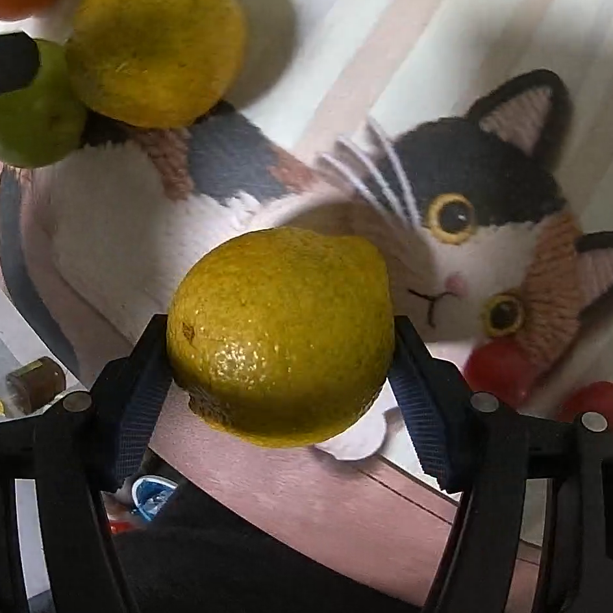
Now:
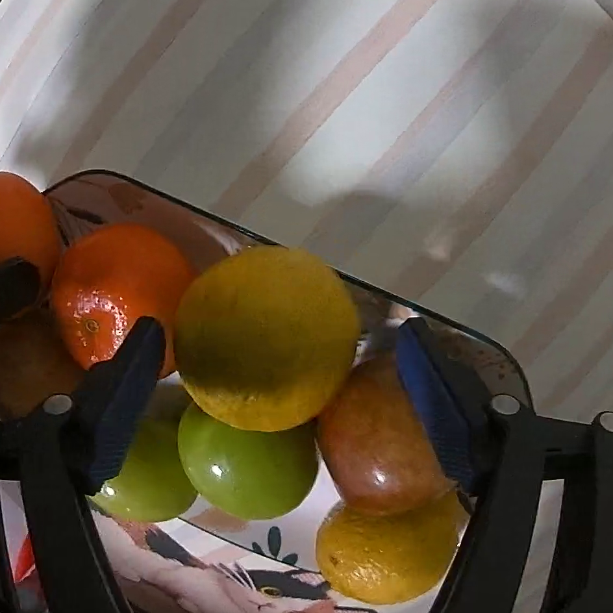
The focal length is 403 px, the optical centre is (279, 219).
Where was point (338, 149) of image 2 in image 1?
out of view
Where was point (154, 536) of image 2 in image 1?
hidden
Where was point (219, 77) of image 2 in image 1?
out of view
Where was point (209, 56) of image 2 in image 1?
out of view
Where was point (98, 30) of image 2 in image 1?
out of view
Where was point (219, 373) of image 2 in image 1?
moved
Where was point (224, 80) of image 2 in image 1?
out of view
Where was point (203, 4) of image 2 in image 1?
out of view
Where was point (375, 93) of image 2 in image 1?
out of view
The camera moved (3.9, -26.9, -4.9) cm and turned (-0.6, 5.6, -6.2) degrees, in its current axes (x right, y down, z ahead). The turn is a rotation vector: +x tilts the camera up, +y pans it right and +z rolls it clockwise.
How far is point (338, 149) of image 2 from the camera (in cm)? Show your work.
In image 1: out of view, so can't triangulate
Estimated depth ≈ 15.3 cm
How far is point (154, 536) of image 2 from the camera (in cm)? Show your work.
In image 1: hidden, so can't triangulate
Estimated depth ≈ 19.2 cm
